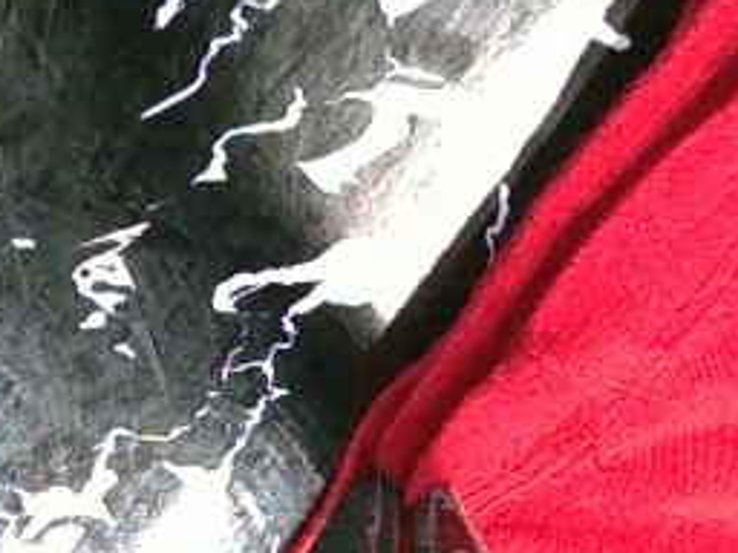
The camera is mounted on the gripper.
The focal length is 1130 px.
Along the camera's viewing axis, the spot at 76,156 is 110 mm out.
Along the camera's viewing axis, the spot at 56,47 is 103 mm out.
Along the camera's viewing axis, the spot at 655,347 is 138 mm out.
